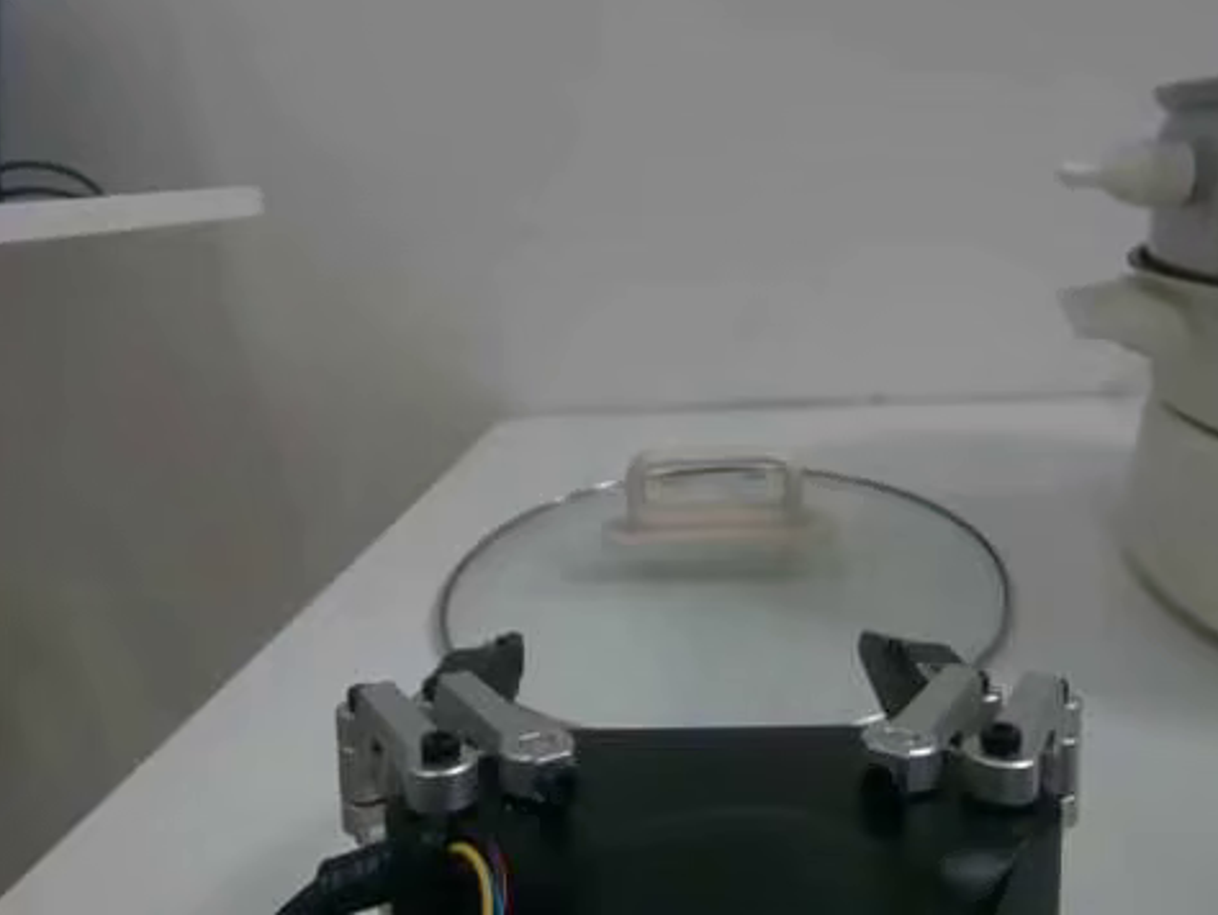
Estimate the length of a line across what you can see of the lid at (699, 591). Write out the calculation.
True span ≈ 28.3 cm
Edges: (443, 591), (1008, 591)
Span in pixels = 1008 − 443 = 565 px
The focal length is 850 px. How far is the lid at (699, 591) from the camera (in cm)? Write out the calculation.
Depth = focal length × true span / span in pixels = 850 × 28.3 / 565 = 42.6 cm
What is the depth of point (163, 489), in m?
0.84
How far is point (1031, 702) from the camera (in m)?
0.18
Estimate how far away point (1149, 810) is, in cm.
26.8
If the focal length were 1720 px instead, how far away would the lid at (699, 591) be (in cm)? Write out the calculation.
Depth = focal length × true span / span in pixels = 1720 × 28.3 / 565 = 86.2 cm
